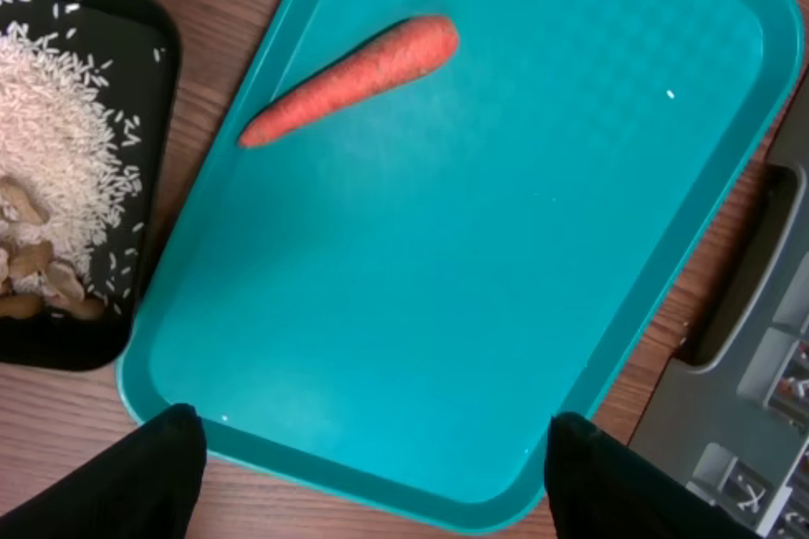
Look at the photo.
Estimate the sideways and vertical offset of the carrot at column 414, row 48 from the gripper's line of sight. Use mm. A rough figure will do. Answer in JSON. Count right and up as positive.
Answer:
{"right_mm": 19, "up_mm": 41}
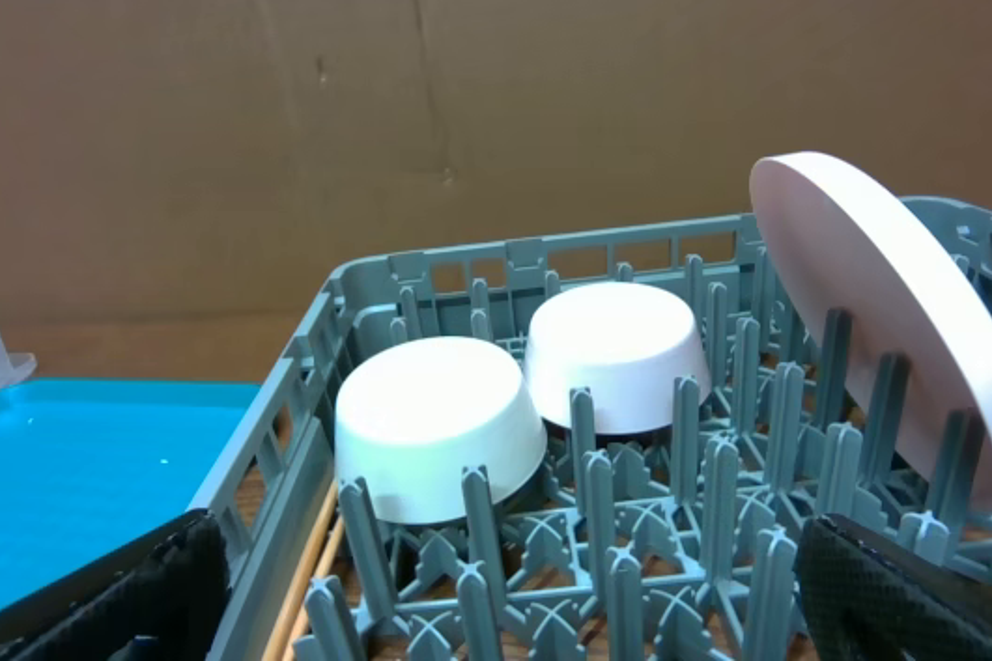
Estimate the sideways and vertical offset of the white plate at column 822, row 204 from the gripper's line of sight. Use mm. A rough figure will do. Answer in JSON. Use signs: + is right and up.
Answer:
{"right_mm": 124, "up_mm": 14}
